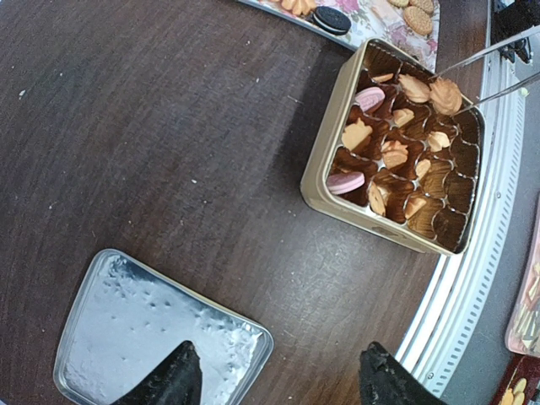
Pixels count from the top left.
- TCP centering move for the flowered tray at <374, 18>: right 12.3 centimetres; up 19.3 centimetres
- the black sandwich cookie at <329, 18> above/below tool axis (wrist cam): up 17.2 centimetres
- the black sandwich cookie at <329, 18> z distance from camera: 26.1 centimetres
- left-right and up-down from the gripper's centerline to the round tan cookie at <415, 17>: right 19.2 centimetres; up 21.2 centimetres
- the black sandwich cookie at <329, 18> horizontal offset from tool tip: right 5.4 centimetres
